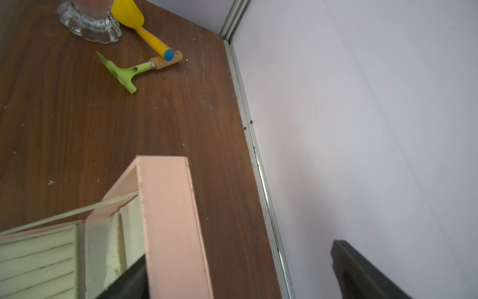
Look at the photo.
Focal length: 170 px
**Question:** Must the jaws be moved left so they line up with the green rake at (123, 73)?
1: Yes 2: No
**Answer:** 1

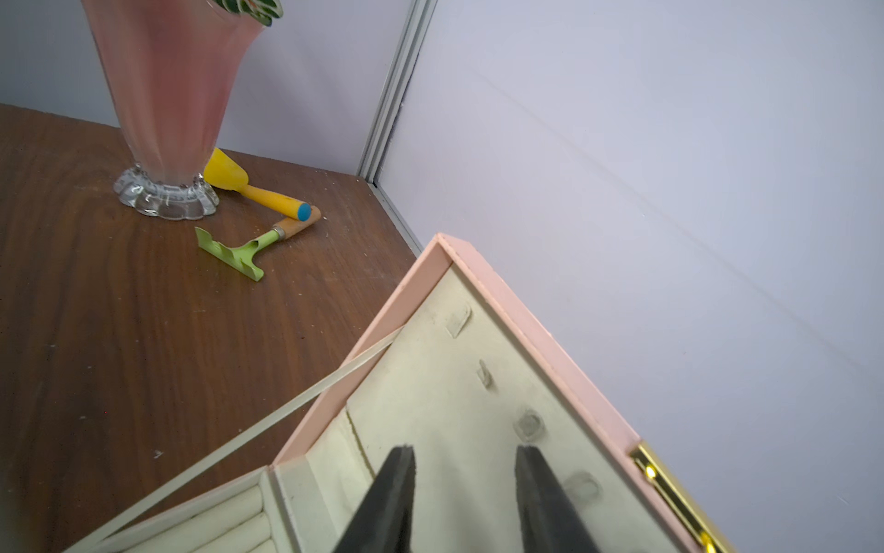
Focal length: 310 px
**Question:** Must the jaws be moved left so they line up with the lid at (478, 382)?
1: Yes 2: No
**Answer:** 2

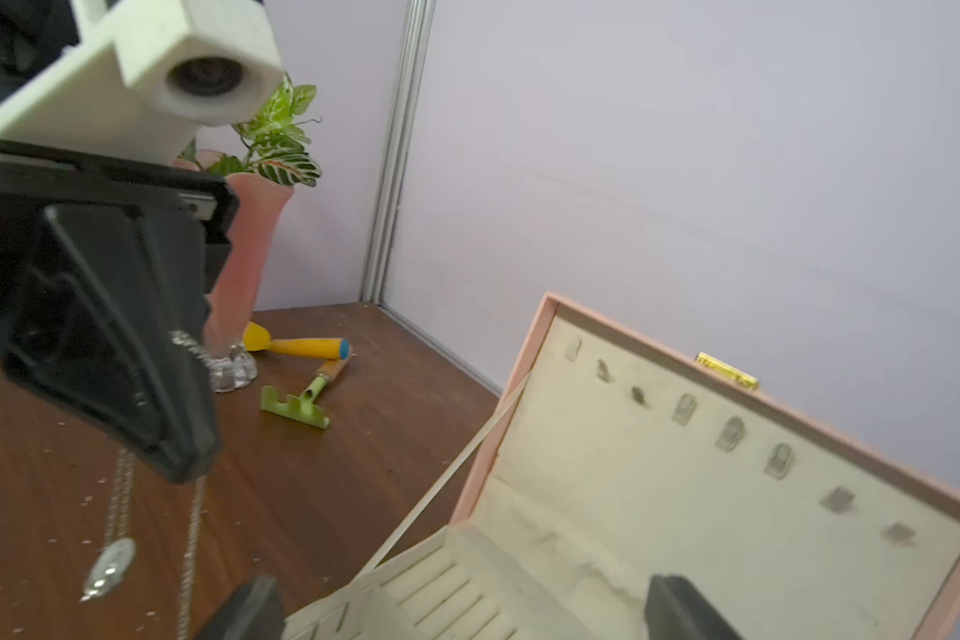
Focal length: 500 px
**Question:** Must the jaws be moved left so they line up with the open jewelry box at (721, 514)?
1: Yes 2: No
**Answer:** 2

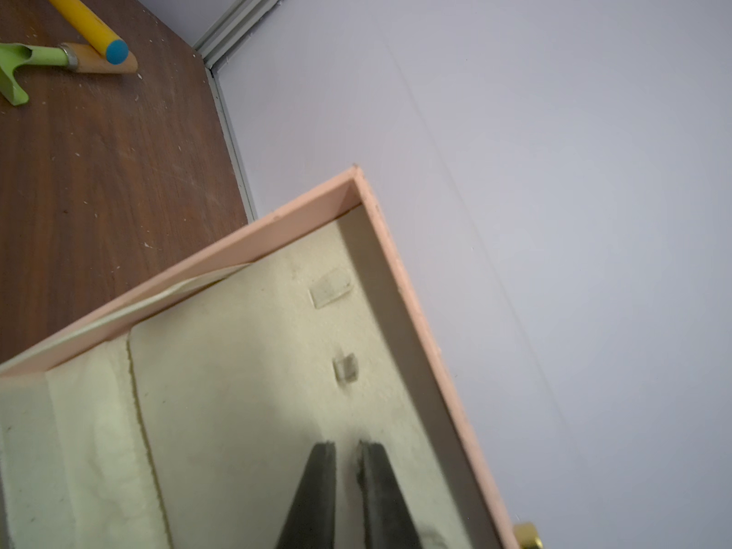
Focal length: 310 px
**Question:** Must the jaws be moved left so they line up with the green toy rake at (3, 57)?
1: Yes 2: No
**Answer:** 1

